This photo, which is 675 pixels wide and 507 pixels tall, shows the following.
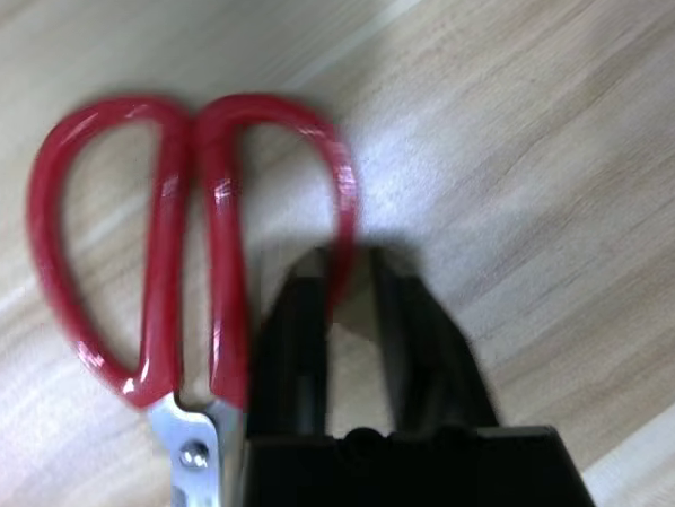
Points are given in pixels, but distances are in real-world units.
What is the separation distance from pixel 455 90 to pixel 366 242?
0.051 meters

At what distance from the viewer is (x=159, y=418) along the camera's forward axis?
13.0 cm

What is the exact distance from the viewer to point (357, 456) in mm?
62

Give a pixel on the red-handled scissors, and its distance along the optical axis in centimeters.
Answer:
(187, 262), 12.8 centimeters

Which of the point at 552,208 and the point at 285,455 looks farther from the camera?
the point at 552,208

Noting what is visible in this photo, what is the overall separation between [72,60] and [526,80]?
126 mm

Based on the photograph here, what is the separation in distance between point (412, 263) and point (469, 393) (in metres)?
0.060

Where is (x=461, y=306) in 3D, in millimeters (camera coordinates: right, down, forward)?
(40, 17, 143)

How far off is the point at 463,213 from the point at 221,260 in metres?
0.073

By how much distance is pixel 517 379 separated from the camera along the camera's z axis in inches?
5.93

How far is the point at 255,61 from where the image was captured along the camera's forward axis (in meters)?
0.121

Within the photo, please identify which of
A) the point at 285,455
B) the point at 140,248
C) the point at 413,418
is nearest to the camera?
the point at 285,455

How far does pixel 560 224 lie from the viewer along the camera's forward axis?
14.1cm

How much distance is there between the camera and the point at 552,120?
133mm

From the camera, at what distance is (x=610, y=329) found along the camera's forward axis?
0.491ft

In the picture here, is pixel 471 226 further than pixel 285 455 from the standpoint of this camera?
Yes

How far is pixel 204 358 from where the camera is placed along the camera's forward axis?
5.19 inches

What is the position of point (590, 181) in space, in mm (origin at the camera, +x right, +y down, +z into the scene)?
(79, -22, 138)
